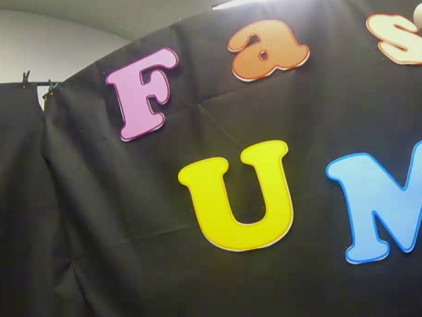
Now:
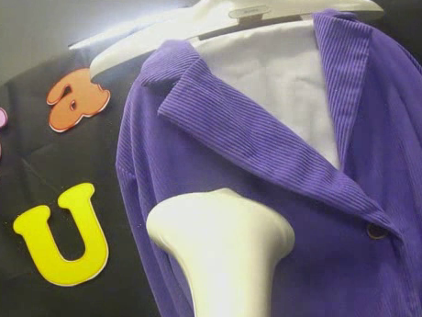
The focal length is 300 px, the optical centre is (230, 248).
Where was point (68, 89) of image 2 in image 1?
[254, 38]
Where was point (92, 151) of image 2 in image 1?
[286, 107]
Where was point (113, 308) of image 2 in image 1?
[280, 282]
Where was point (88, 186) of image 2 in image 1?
[280, 145]
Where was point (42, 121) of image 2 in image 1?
[223, 68]
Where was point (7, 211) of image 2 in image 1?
[172, 159]
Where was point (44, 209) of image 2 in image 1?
[221, 161]
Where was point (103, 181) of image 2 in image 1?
[299, 142]
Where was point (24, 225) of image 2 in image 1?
[192, 176]
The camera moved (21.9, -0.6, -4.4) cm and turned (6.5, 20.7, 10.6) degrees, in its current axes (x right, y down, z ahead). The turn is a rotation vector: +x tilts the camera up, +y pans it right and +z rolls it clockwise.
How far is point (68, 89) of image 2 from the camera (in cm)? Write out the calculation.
In image 1: (254, 38)
Lens distortion: too large to triangulate
Depth by eye ≈ 71.8 cm
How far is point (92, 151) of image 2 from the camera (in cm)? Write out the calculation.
In image 1: (286, 107)
Lens distortion: too large to triangulate
Depth by eye ≈ 76.0 cm
